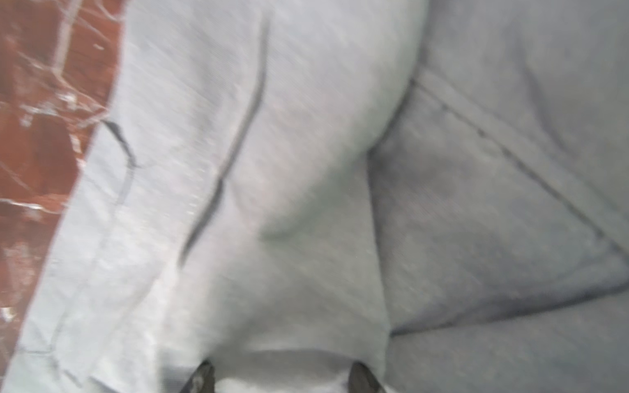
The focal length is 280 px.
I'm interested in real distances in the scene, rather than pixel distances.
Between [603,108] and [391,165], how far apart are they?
2.11 inches

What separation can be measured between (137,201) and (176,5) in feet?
0.263

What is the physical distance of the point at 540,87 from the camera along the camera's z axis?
0.293ft

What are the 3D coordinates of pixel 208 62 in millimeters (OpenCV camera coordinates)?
(-42, -48, 107)

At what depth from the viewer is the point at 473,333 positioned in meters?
0.093

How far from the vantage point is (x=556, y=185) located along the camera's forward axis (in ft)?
0.293

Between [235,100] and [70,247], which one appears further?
[70,247]

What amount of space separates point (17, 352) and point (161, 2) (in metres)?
0.215

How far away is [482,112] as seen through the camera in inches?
3.64

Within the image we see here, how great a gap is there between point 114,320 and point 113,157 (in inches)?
3.08

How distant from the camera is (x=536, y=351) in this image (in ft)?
0.286

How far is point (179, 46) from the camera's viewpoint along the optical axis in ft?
0.364

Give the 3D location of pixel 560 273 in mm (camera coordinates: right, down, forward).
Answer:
(68, 21, 87)

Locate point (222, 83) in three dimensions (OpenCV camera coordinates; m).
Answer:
(-0.036, -0.040, 0.105)

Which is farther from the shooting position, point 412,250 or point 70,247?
point 70,247

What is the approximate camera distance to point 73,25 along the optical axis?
0.417 ft

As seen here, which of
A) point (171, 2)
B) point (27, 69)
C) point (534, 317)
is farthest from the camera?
point (27, 69)

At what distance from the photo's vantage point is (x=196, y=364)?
0.103 m

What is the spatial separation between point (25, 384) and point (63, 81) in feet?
0.584

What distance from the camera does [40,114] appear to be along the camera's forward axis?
0.448ft

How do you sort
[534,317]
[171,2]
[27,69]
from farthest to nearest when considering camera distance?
[27,69], [171,2], [534,317]

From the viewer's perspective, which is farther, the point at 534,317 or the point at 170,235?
the point at 170,235

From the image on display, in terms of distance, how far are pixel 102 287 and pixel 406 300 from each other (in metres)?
0.147
